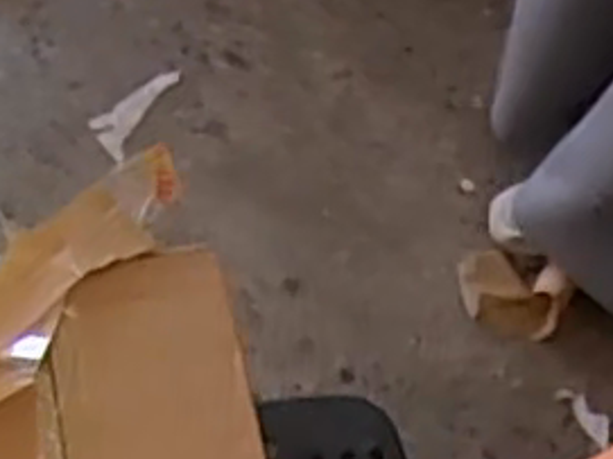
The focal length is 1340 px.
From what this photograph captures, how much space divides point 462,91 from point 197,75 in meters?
0.279

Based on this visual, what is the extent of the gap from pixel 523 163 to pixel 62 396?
743mm

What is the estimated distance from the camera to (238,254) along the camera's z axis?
131.8 centimetres

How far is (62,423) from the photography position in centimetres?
79.1

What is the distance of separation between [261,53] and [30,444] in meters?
0.722

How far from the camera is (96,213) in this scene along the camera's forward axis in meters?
0.834

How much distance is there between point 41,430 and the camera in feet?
2.583

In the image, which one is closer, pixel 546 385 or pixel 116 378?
pixel 116 378

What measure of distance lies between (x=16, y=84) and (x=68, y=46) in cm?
7.6

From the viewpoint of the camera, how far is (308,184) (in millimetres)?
1372

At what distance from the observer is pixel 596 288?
1247 mm

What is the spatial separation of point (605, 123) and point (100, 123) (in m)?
0.506

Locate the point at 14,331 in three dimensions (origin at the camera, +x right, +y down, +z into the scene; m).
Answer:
(-0.182, 0.064, 0.826)

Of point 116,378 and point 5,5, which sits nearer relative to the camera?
point 116,378

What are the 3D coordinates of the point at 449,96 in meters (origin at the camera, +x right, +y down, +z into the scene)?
(0.148, -0.140, 1.444)

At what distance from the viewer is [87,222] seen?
83.1 centimetres

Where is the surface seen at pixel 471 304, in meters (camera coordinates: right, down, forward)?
(0.159, 0.072, 1.327)

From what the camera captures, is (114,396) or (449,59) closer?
(114,396)

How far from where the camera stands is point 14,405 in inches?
30.99

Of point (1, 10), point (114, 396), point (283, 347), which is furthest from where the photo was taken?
point (1, 10)

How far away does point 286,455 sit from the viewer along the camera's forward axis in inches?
40.34

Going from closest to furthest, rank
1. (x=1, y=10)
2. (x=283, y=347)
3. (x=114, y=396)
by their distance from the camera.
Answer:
1. (x=114, y=396)
2. (x=283, y=347)
3. (x=1, y=10)

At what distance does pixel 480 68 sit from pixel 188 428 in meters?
0.736
